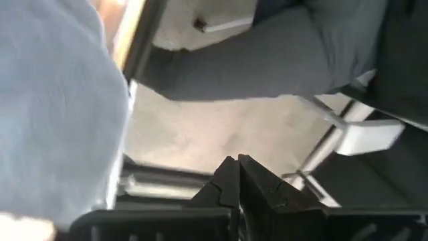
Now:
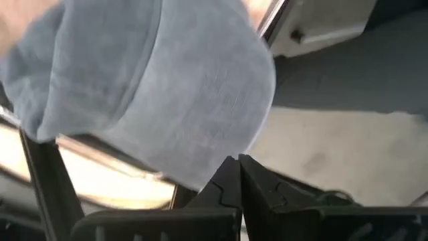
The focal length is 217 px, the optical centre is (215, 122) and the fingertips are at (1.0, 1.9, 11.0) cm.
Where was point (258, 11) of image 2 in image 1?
[109, 8]
